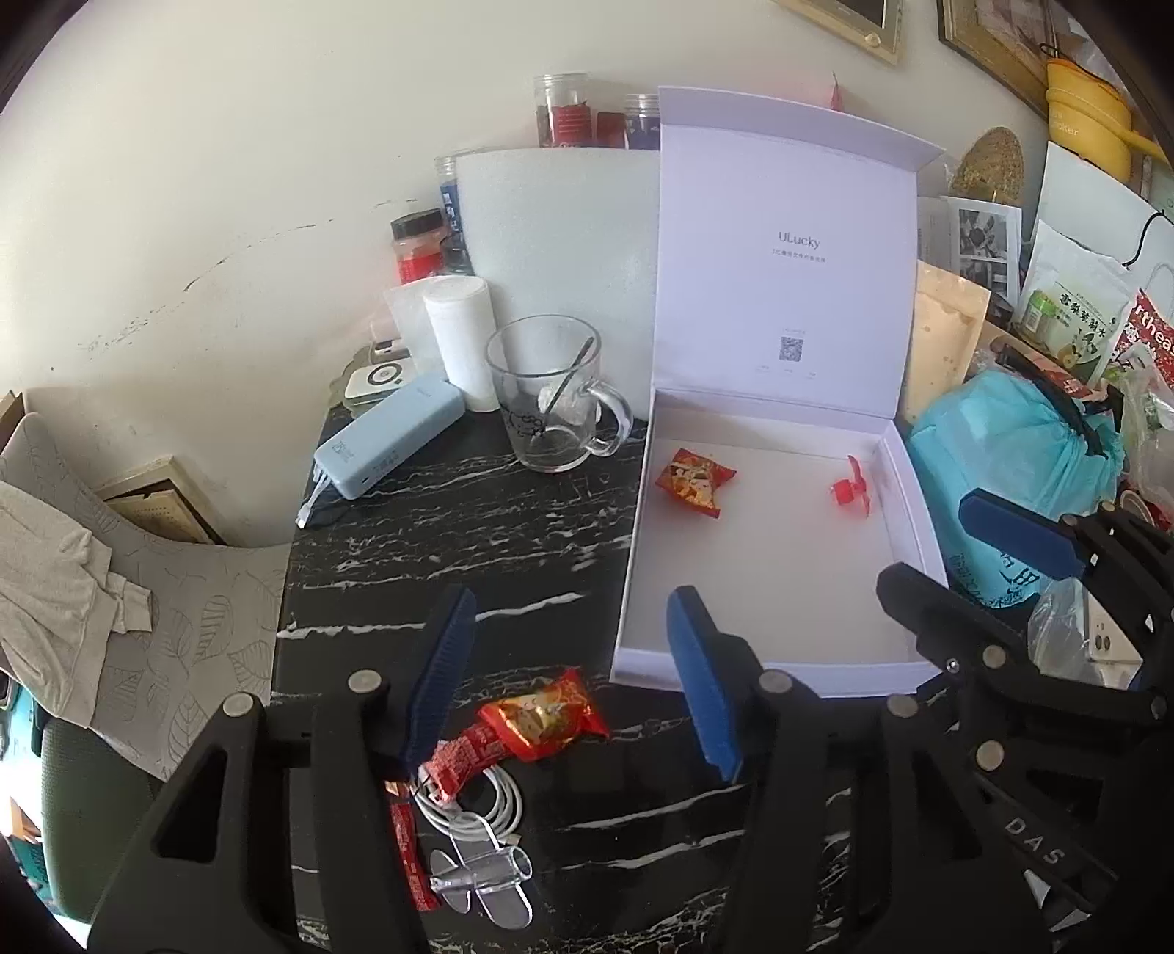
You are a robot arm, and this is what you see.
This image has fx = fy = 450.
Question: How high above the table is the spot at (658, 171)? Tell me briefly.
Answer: It's 22.3 cm up.

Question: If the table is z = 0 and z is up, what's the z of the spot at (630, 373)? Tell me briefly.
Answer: Its height is 5.3 cm.

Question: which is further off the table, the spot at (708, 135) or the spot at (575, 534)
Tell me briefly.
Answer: The spot at (708, 135) is higher.

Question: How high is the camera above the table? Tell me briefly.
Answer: It's 28.6 cm up.

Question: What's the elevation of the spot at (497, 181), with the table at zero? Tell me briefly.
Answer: It's 22.0 cm up.

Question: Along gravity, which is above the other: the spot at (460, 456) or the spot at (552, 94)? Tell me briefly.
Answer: It's the spot at (552, 94).

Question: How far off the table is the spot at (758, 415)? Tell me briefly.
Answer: Its height is 4.3 cm.

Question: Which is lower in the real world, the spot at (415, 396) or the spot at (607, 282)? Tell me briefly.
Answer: It's the spot at (415, 396).

